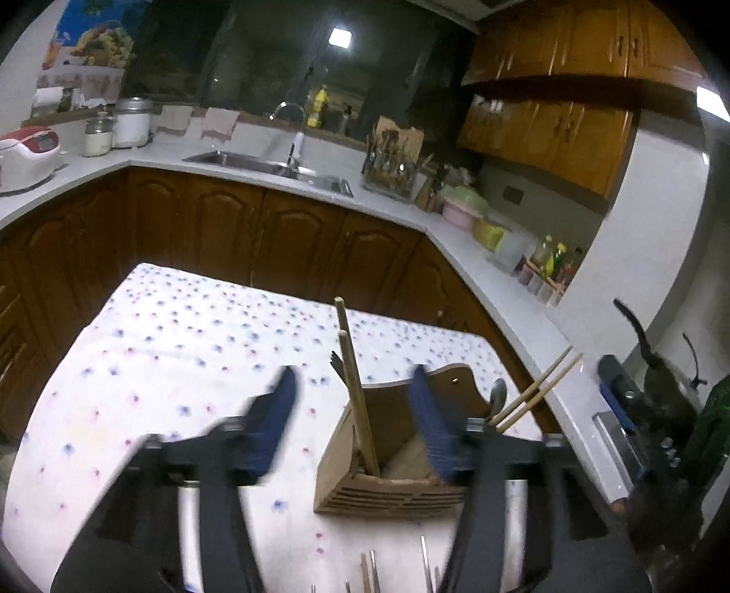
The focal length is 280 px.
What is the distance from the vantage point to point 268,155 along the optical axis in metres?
1.425

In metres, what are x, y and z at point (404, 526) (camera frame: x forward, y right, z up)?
(0.231, 0.058, -0.248)

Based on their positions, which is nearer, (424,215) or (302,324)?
(302,324)

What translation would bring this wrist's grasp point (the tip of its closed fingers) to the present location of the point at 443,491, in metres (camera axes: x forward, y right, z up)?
(0.055, 0.076, -0.124)

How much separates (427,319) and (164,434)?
3.120ft

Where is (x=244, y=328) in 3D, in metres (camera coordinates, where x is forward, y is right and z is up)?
(0.411, -0.165, -0.044)

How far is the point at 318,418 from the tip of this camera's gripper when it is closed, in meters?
0.230

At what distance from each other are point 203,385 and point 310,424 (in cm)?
14.1

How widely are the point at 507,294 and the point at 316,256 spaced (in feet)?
2.641

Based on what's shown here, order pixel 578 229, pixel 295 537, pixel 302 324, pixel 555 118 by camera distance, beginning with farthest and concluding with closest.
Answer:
pixel 578 229 → pixel 555 118 → pixel 302 324 → pixel 295 537

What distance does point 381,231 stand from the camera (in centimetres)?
120.4

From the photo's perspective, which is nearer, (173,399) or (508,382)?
(173,399)

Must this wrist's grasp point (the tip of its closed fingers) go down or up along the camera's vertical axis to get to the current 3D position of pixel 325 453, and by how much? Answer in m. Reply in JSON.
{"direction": "down", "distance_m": 0.121}

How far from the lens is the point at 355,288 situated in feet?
4.439

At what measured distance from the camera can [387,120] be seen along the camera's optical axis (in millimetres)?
1307

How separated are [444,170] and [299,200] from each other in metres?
0.860

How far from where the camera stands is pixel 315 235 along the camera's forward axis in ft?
3.889

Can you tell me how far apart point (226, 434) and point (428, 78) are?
2.045m

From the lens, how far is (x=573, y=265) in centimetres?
88.5

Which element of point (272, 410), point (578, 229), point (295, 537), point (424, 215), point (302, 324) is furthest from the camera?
point (424, 215)

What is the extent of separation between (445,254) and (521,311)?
368 mm

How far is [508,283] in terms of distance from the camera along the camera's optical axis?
0.916 m

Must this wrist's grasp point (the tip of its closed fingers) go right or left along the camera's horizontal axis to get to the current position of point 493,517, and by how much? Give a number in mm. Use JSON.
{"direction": "right", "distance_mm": 30}

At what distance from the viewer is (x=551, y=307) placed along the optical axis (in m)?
0.805

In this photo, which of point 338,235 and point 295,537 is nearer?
point 295,537

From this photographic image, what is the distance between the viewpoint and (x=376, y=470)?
178 millimetres

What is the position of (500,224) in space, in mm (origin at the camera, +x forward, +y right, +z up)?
(1398, 841, 429)
